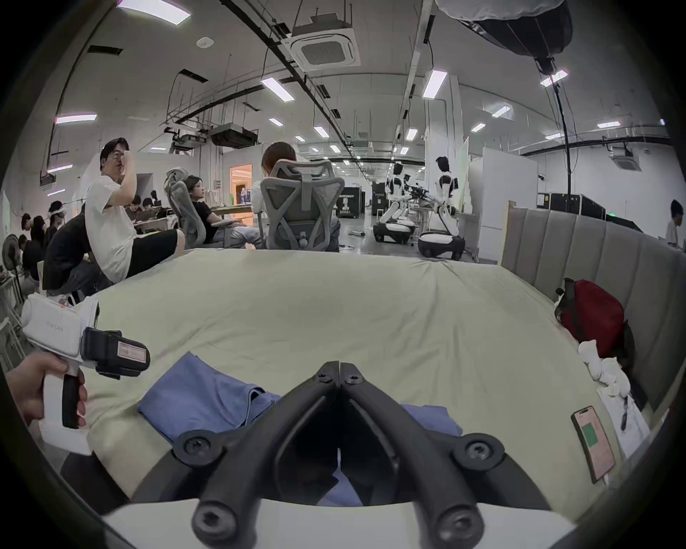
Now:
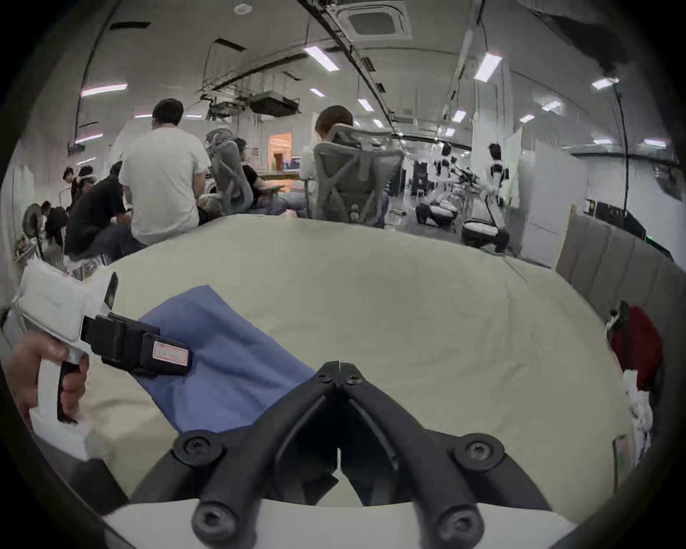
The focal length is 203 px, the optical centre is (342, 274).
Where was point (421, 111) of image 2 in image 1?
[376, 133]
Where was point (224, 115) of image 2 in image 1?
[186, 149]
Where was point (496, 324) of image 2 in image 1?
[414, 321]
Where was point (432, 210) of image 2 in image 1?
[388, 228]
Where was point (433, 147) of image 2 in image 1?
[390, 166]
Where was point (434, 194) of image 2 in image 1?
[390, 212]
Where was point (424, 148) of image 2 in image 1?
[381, 169]
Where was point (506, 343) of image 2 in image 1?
[422, 337]
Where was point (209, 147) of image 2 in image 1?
[167, 186]
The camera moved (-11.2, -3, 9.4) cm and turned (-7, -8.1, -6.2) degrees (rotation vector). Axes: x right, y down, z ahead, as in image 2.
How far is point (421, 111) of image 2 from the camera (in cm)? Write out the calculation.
In image 1: (376, 133)
Lens distortion: too large to triangulate
Depth ≈ 542.8 cm
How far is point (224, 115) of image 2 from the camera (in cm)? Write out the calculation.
In image 1: (186, 149)
Lens distortion: too large to triangulate
Depth ≈ 490.0 cm
